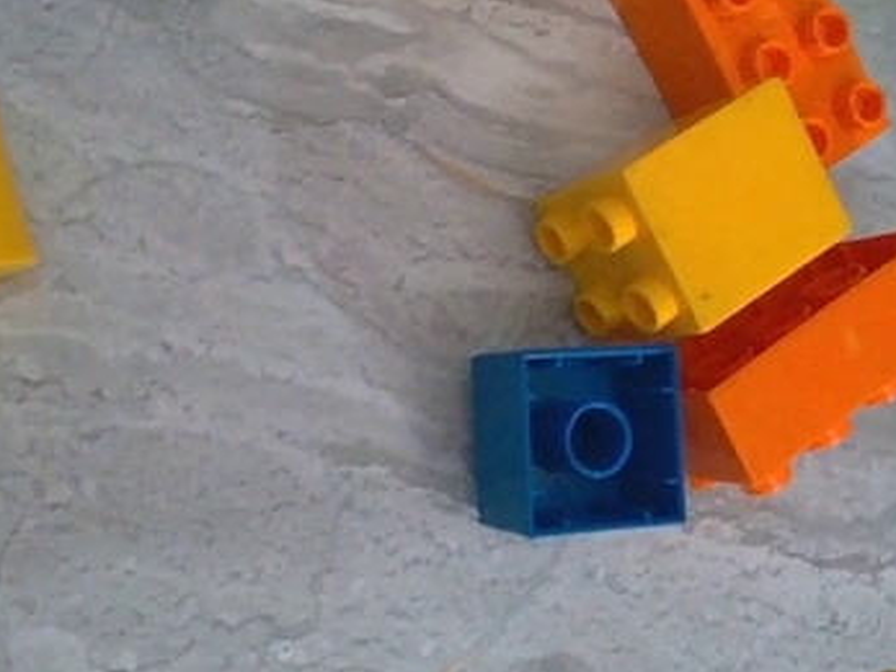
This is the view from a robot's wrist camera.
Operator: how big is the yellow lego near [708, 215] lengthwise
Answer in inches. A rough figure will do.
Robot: 2in.
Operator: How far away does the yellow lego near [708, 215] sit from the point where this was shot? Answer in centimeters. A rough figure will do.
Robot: 17cm.
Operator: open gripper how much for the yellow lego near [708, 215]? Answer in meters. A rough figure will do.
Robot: 0.03m.
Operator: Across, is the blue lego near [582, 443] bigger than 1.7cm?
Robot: Yep.
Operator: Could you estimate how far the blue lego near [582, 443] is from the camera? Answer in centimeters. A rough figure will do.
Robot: 18cm.
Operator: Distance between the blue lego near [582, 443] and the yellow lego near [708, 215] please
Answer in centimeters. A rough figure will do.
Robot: 4cm.
